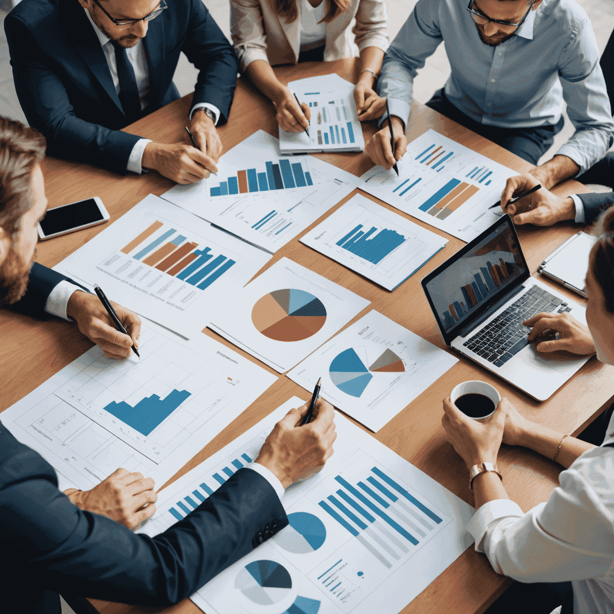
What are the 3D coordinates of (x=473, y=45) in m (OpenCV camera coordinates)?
(0.61, -0.95, 2.24)

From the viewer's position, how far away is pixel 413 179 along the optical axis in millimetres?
1959

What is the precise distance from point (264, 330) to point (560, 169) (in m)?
1.10

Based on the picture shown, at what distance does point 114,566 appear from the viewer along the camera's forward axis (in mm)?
1095

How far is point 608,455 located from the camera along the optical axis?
41.3 inches

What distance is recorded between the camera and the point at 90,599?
3.93 ft

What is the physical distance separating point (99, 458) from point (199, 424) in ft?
0.75

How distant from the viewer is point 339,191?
1.92m

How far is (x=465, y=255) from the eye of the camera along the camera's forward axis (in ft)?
4.92

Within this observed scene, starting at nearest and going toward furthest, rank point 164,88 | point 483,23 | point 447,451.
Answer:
point 447,451 < point 483,23 < point 164,88

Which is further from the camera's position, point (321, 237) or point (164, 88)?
point (164, 88)

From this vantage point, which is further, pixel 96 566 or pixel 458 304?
pixel 458 304

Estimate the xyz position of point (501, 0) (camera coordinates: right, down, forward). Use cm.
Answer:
(61, -96, 192)

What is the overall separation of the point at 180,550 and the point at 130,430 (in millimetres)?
346

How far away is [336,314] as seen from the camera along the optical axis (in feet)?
5.29

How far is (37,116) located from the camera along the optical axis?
2036 millimetres

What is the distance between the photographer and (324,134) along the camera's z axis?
82.1 inches

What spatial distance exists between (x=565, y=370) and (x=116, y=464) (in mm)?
1067

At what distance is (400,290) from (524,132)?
112 centimetres

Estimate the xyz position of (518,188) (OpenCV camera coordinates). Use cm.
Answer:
(64, -36, 187)

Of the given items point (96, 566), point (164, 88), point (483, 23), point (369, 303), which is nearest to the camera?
point (96, 566)

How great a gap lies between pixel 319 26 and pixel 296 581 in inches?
85.0

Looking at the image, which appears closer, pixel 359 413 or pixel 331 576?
pixel 331 576
